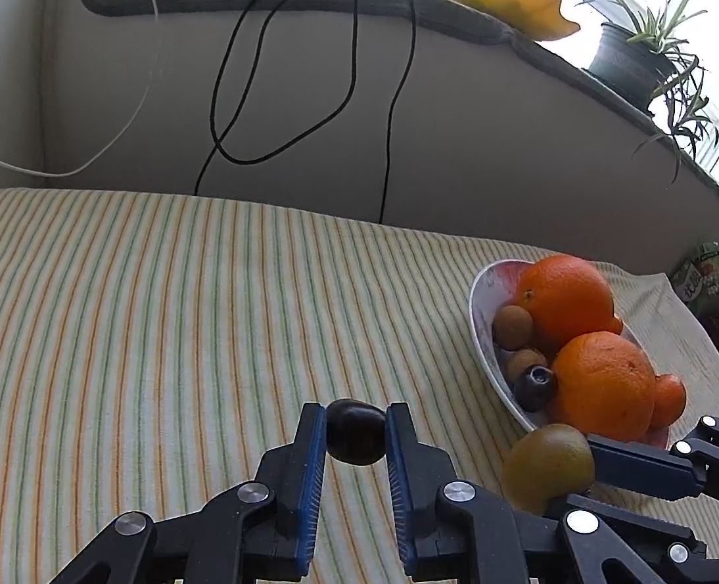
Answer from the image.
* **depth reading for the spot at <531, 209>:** 0.534 meters.
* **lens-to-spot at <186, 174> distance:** 0.372 meters.
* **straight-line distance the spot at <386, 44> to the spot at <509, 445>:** 0.358 meters.
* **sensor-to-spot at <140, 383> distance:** 0.161 meters.
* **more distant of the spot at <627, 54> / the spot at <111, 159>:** The spot at <627, 54>.
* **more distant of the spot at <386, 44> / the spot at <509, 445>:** The spot at <386, 44>.
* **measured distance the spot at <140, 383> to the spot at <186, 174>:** 0.276 meters.
